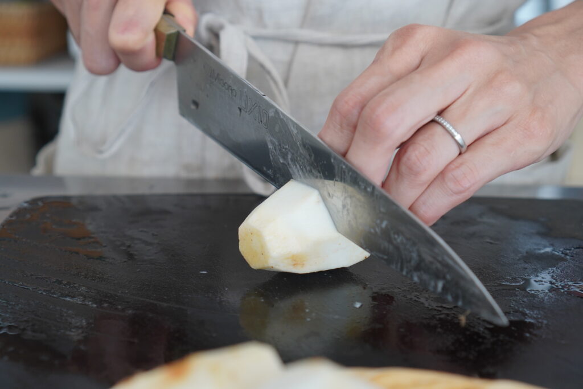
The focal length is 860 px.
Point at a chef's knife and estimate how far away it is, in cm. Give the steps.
Pixel: (316, 170)
Edge pixels: (159, 47), (505, 324)
Apparent size = √((505 - 159)² + (324 - 47)²) = 443 px
Real size ≈ 19.8 cm
Depth = focal length · real size / apparent size = 860 · 19.8 / 443 = 38.4 cm
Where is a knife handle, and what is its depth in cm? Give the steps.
Pixel: (167, 36)
Edge pixels: (165, 57), (169, 13)
Apparent size = √((169 - 165)² + (57 - 13)²) = 44 px
Real size ≈ 2.3 cm
Depth = focal length · real size / apparent size = 860 · 2.3 / 44 = 45.0 cm
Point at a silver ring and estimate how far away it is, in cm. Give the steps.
Pixel: (452, 132)
Edge pixels: (436, 115), (466, 149)
Apparent size = √((466 - 436)² + (149 - 115)²) = 45 px
Real size ≈ 1.9 cm
Depth = focal length · real size / apparent size = 860 · 1.9 / 45 = 36.3 cm
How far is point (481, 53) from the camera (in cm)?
36.6
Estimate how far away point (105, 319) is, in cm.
35.4
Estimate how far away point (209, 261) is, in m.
0.40
